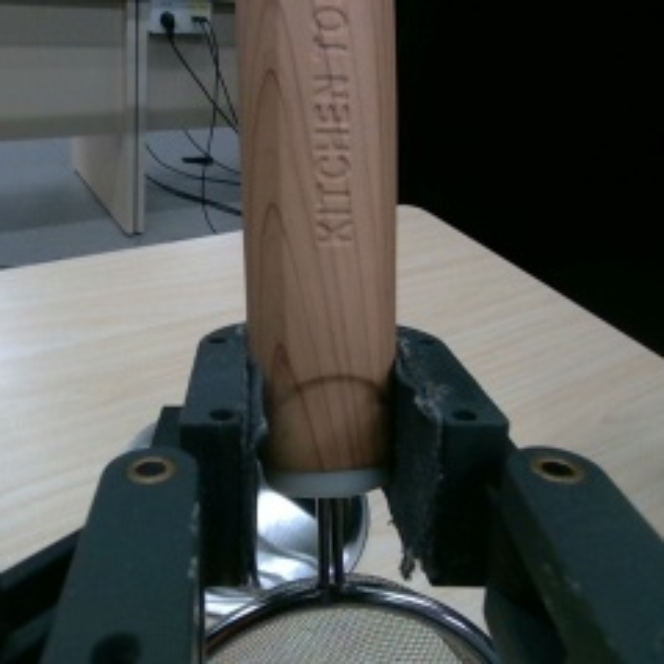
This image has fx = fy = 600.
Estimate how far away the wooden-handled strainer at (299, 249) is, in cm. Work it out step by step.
Real size ≈ 2.4 cm
Endpoints: (244, 251), (393, 247)
Size in the image = √((393 − 244)² + (251 − 247)²) = 149 px
Depth = focal length × real size ÷ size in the image = 600 × 2.4 ÷ 149 = 9.7 cm
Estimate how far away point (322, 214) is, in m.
0.09
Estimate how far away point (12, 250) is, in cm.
175.8
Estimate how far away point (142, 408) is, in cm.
39.3
